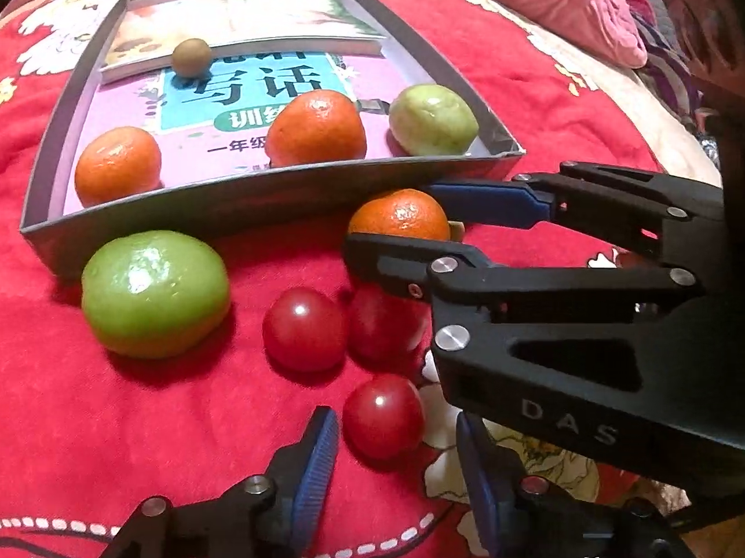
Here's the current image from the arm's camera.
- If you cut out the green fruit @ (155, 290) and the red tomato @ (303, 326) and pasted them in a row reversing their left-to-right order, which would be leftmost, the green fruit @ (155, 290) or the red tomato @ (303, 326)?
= the red tomato
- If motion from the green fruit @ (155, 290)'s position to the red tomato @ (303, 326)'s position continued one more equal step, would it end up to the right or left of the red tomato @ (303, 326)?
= right
